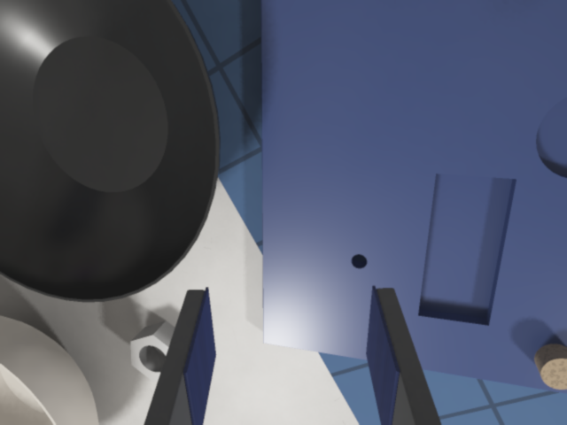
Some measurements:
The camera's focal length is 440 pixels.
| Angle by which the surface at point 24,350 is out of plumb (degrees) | 12° |
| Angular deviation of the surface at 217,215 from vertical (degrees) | 90° |
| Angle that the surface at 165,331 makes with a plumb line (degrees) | 0° |
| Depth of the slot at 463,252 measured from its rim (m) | 0.008 metres |
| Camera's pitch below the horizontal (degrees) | 66° |
